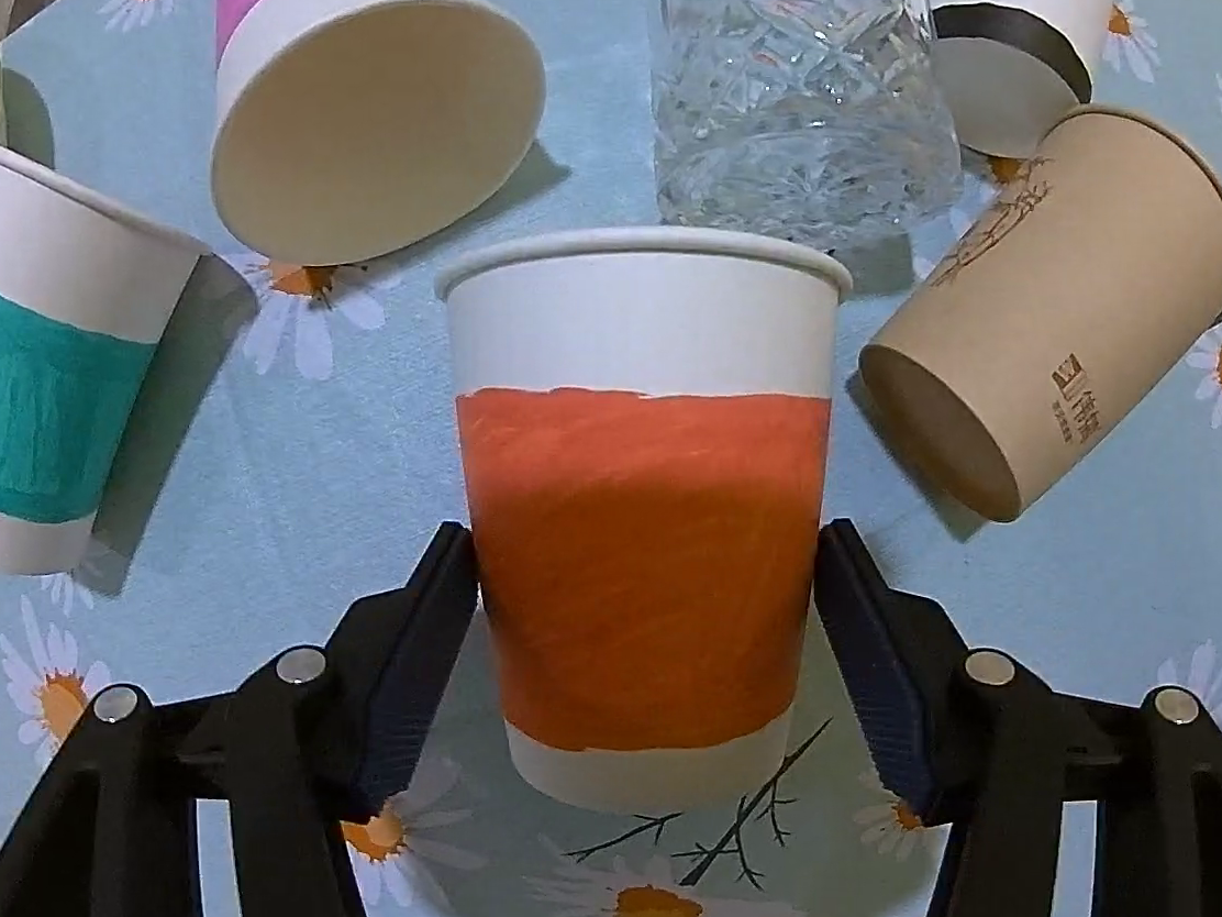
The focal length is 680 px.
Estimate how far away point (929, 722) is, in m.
0.067
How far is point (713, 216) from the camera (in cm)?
13.7
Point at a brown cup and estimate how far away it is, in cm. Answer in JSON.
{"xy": [1101, 262], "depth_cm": 11.5}
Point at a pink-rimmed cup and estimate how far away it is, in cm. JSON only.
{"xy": [375, 98], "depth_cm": 11.5}
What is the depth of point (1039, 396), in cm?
11.3
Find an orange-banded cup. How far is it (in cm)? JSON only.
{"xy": [644, 380], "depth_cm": 9.2}
